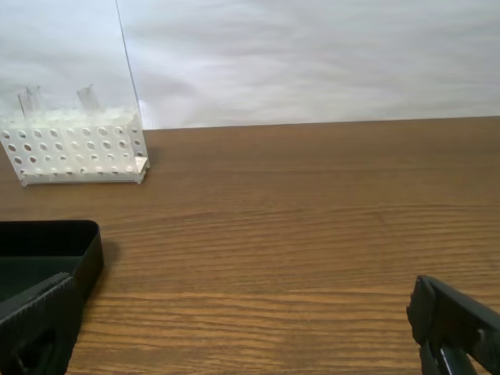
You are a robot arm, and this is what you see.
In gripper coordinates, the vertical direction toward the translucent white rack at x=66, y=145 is down.
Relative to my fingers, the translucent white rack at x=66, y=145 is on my left.
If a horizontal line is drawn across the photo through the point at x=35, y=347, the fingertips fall above it.
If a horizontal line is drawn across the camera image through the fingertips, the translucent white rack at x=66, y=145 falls above it.
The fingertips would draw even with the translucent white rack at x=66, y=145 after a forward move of 352 mm.
